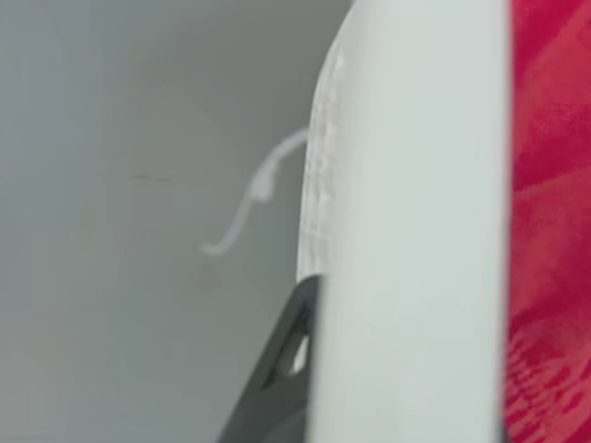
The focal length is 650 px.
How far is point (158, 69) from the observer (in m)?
0.18

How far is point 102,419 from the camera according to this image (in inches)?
7.37

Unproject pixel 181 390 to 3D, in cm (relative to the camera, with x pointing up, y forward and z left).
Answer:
(-5.0, 19.0, 3.3)

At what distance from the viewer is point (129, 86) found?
17.6 centimetres

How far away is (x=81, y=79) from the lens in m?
0.17

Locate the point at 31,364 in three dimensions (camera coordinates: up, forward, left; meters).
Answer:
(-0.039, 0.181, 0.072)

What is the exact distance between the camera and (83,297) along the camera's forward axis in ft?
0.59

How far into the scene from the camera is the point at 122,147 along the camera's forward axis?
17.7 cm

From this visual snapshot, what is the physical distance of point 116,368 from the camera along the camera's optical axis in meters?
0.19

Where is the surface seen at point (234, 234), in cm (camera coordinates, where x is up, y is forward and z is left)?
(-0.3, 18.7, 1.7)

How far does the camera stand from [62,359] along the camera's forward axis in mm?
182

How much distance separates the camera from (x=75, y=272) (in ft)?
0.59
